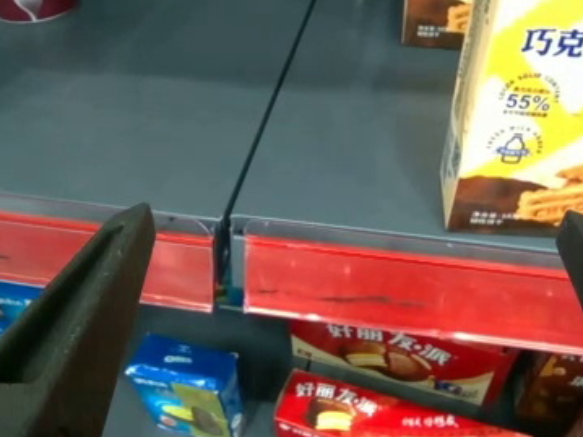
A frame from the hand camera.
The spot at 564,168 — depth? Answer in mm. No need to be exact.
216
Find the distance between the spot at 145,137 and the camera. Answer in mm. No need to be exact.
317
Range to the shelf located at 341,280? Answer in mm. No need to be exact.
256
